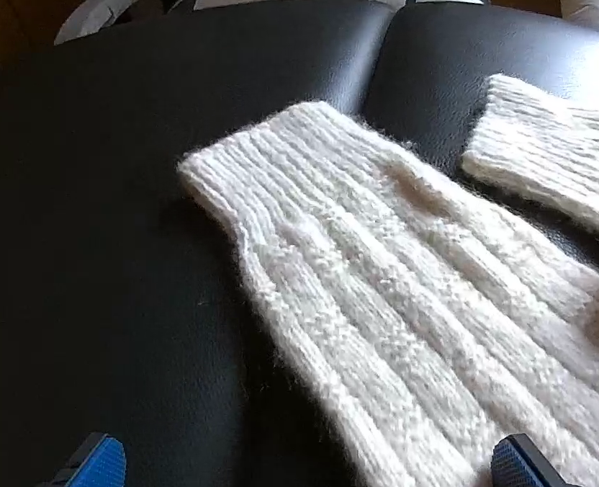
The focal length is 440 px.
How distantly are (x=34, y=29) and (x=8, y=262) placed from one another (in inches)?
42.09

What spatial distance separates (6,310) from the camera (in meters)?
0.198

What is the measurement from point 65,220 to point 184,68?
14.1cm

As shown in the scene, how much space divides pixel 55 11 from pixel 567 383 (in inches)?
53.09

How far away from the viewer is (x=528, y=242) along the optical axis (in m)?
0.143

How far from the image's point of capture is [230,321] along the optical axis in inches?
6.54

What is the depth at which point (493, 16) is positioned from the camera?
272mm

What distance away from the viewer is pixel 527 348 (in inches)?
4.68

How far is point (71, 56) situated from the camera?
38.2 cm

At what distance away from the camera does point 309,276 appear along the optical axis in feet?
0.506

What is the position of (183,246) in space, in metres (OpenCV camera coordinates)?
(-0.052, 0.001, 0.194)

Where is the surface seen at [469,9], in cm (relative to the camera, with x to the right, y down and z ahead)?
(12.6, -18.2, 28.4)

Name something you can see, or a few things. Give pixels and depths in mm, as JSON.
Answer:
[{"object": "black padded table", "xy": [20, 246], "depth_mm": 226}, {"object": "cream ribbed knit sweater", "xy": [416, 318], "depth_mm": 135}]

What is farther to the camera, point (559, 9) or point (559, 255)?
point (559, 9)

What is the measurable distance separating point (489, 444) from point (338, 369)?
2.02 inches

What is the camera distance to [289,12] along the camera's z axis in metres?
0.320

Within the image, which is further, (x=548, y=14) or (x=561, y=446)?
(x=548, y=14)

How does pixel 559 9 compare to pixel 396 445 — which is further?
pixel 559 9
